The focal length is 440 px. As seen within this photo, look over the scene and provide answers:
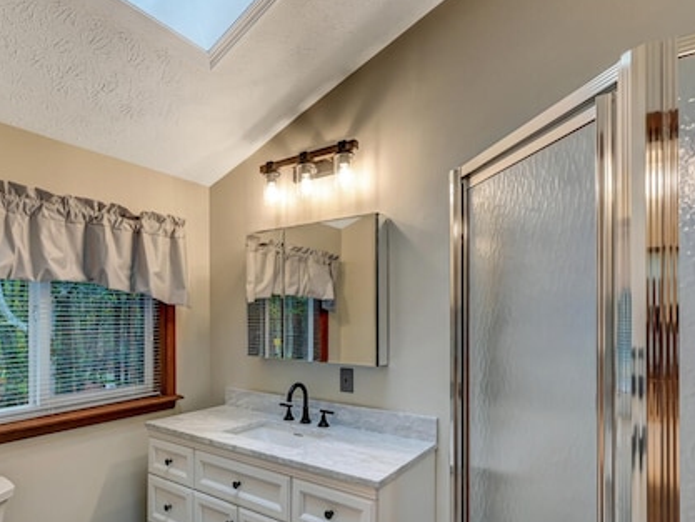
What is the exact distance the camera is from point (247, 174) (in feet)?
7.94

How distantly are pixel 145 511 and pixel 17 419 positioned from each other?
81cm

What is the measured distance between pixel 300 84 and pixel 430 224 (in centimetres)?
88

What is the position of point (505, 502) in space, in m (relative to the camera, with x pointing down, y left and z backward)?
(0.73, -0.47, -1.34)

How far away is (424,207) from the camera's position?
1926mm

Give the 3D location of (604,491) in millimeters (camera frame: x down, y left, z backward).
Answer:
(466, -507, -926)

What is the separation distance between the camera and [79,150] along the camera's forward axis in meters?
1.89

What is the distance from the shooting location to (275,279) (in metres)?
2.21

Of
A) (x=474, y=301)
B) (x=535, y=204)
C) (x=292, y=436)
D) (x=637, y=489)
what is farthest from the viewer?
(x=292, y=436)

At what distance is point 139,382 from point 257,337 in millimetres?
659

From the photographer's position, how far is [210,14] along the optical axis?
1752 mm

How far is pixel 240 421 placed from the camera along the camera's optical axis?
205 cm

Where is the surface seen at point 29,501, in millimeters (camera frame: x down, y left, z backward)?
(983, 1304, -1576)

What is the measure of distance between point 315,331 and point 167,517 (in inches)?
42.4

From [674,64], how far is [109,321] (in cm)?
217

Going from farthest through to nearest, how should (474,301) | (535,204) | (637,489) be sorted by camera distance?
(474,301)
(535,204)
(637,489)

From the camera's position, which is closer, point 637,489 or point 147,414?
point 637,489

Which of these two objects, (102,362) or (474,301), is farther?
(102,362)

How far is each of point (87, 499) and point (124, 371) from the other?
60cm

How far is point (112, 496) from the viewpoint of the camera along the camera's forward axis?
1.88m

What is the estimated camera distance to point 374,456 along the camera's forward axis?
160 cm

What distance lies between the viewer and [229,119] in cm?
211

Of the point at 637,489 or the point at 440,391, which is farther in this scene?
the point at 440,391
